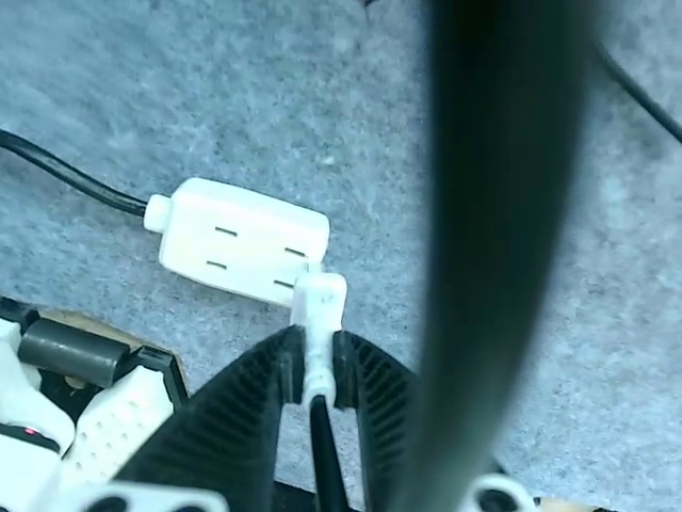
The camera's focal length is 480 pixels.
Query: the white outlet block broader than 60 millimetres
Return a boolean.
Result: False
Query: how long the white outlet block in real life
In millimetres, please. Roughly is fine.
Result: 57 millimetres
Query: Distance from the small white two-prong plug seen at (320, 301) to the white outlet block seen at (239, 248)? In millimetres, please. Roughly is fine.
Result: 32 millimetres
